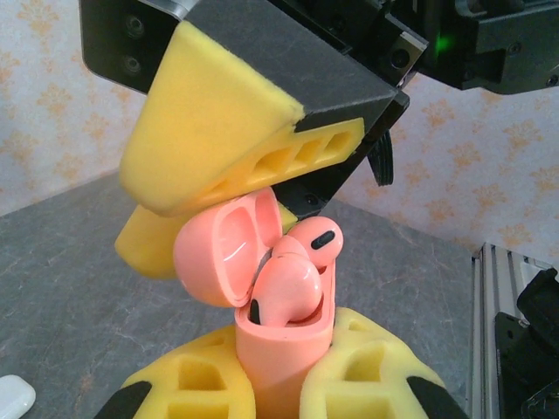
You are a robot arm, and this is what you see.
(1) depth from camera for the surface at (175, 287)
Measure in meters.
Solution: 0.472 meters
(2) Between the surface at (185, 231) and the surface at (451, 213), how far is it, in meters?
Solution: 0.738 meters
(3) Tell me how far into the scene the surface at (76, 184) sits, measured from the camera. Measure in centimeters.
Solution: 65.8 centimeters
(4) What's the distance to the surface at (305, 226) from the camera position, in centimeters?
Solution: 10.0 centimeters
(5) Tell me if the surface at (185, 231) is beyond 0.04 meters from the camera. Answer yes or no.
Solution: Yes
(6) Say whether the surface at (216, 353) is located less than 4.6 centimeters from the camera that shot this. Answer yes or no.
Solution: No
